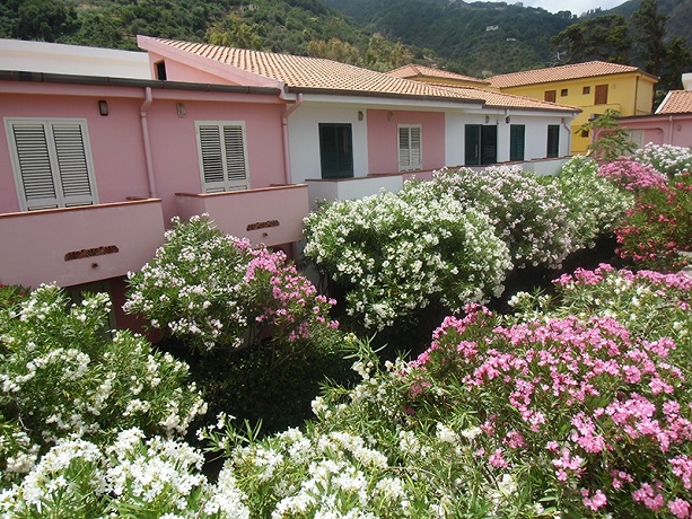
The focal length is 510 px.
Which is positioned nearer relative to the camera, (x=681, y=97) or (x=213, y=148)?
(x=213, y=148)

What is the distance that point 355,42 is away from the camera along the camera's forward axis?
61.9 metres

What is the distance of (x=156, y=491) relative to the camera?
8.71ft

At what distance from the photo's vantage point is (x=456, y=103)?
1631 cm

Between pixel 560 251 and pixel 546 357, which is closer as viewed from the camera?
pixel 546 357

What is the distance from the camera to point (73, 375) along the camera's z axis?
4711mm

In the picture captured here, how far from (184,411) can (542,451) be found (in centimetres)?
367

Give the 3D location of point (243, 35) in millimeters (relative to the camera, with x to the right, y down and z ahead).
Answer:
(-8348, -18209, 41250)

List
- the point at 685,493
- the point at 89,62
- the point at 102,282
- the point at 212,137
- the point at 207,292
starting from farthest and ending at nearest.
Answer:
the point at 89,62 → the point at 212,137 → the point at 102,282 → the point at 207,292 → the point at 685,493

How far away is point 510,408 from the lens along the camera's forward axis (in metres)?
3.75

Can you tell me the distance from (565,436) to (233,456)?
2342 mm

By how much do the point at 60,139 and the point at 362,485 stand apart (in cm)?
879

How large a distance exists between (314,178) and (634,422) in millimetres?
10981

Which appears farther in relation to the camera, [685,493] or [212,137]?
[212,137]

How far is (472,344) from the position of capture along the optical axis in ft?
15.1

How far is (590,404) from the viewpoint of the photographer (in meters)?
3.40

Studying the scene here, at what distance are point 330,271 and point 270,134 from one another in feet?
13.6

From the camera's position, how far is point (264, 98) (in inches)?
461

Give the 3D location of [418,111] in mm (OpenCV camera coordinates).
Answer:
(2331, -4789, 16375)

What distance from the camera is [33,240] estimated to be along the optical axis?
7652mm

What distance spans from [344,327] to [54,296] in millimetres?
5772

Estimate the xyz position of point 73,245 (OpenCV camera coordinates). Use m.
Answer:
(-4.34, -0.23, 8.10)

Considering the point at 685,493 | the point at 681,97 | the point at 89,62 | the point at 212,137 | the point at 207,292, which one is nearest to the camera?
the point at 685,493
